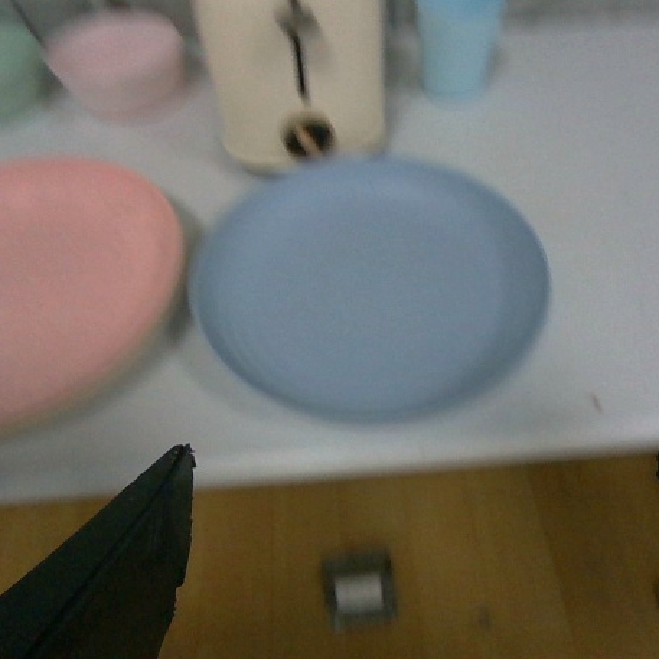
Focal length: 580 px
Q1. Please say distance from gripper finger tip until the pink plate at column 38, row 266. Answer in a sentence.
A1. That's about 0.420m.

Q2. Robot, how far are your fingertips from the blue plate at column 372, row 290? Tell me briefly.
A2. Around 0.317m, I'd say.

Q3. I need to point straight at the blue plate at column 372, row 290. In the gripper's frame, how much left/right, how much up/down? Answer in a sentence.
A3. It's 0.001m right and 0.119m down.

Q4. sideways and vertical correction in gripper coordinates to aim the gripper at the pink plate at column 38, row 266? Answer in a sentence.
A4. You'd move 0.251m left and 0.111m down.

